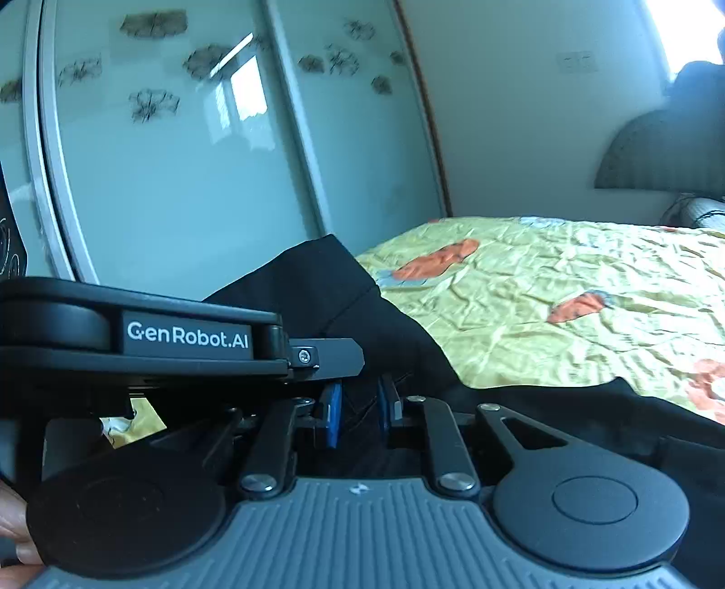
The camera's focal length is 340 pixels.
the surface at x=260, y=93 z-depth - 35 inches.
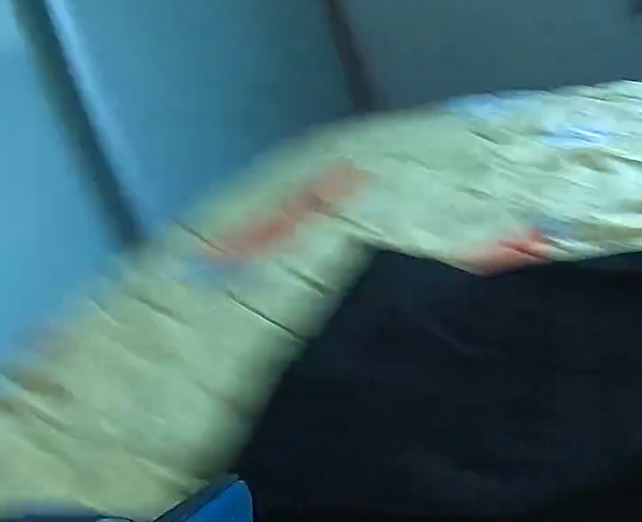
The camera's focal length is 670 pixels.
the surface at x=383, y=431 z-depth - 11 inches.
